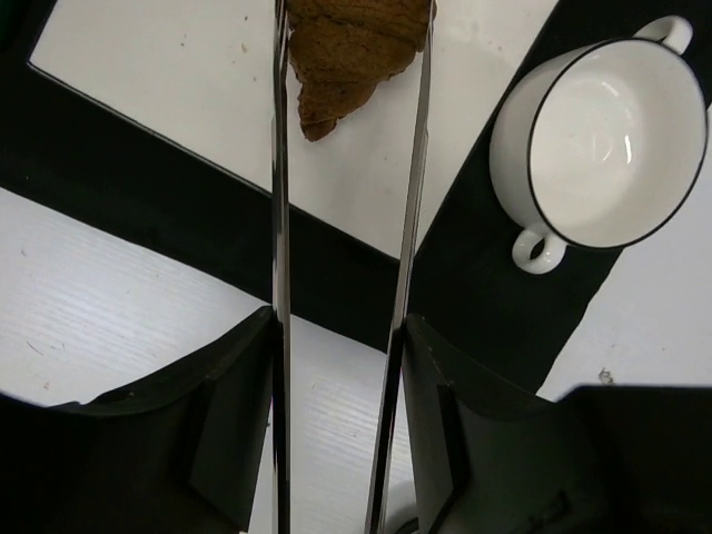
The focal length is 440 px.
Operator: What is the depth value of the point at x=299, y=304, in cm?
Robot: 26.3 centimeters
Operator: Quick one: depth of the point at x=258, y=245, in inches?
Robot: 9.8 inches
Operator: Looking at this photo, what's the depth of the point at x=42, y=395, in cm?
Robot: 25.8 centimeters
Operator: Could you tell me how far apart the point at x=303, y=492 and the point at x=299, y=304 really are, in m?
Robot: 0.143 meters
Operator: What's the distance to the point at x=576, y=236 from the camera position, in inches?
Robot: 9.8 inches
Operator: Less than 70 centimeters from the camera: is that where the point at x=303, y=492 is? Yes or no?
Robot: yes
